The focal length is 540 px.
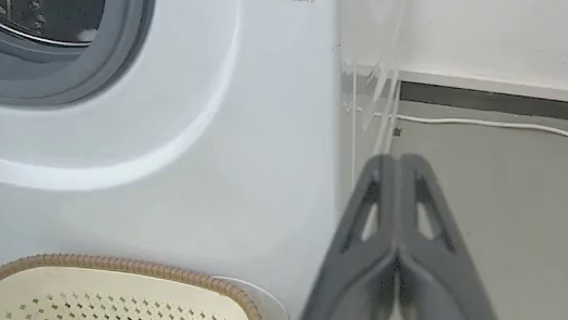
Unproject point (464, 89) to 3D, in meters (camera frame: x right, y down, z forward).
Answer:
(0.322, -0.128, 0.913)

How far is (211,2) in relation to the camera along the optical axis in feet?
1.222

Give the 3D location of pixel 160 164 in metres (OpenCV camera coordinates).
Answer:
(-0.101, 0.002, 0.471)

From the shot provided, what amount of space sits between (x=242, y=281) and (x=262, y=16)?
296 mm

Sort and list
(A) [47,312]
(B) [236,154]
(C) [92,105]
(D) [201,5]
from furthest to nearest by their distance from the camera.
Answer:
(A) [47,312]
(C) [92,105]
(B) [236,154]
(D) [201,5]

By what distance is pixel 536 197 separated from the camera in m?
0.780

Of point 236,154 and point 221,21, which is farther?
point 236,154

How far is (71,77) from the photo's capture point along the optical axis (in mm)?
459

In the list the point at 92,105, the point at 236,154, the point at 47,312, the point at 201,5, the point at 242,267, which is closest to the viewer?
the point at 201,5

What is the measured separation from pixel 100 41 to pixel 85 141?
0.117 meters

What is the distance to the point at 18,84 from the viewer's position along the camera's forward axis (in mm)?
488

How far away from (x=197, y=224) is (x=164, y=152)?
0.250 ft

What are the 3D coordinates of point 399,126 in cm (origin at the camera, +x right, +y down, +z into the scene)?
(20.6, -6.2, 93.6)

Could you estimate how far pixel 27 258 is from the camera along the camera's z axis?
22.93 inches

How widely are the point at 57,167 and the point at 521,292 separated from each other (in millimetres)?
561

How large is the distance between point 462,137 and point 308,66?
24.22 inches

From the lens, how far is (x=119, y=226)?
547 millimetres

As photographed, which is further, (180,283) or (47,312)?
(47,312)

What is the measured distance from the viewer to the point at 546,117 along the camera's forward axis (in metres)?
0.894

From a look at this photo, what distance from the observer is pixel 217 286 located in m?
0.542

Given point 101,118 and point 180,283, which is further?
point 180,283

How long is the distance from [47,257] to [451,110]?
67.9 centimetres

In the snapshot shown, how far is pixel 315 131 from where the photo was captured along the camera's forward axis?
393 millimetres
